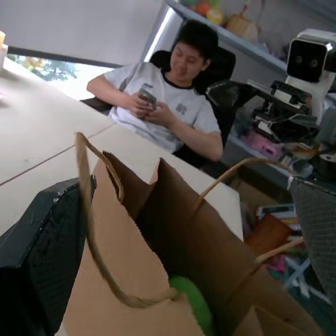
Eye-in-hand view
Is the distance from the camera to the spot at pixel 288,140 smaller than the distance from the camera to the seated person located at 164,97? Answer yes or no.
Yes.
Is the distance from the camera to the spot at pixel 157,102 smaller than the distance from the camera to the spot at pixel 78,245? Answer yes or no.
No.
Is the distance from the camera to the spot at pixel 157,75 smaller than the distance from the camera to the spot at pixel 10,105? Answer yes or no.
No.
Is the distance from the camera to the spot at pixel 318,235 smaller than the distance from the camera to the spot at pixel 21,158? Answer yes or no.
Yes.
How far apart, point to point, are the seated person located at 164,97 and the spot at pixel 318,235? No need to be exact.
123 cm.
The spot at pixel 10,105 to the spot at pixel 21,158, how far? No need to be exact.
20 cm.
